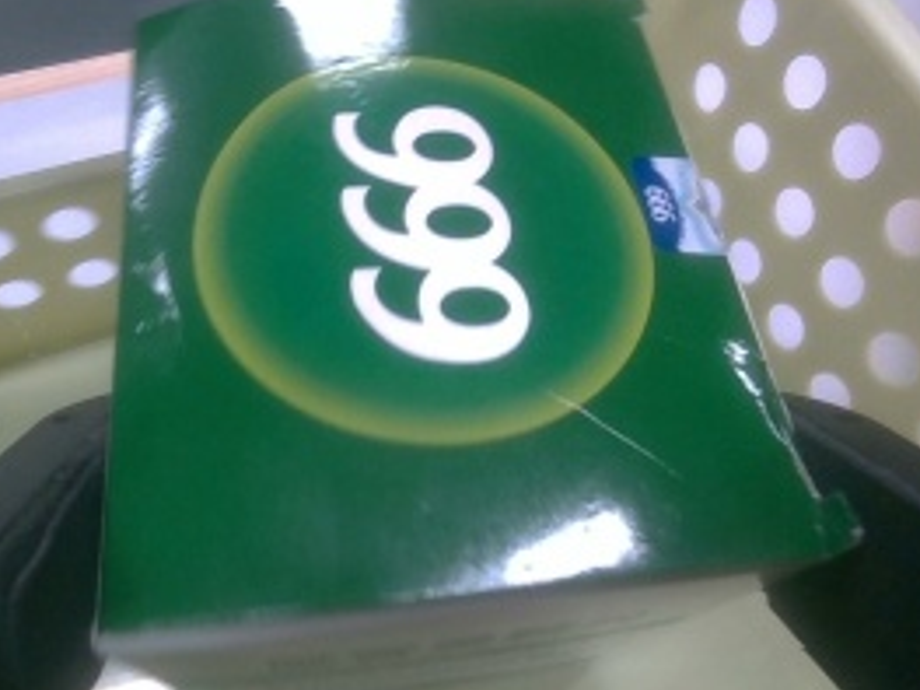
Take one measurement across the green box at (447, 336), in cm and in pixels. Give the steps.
True size: about 6.2 cm
Edges: (120, 336), (753, 336)
Size in pixels = 753 - 120 = 633 px
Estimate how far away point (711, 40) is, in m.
0.137
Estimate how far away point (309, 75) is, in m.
0.085
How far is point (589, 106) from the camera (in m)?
0.085
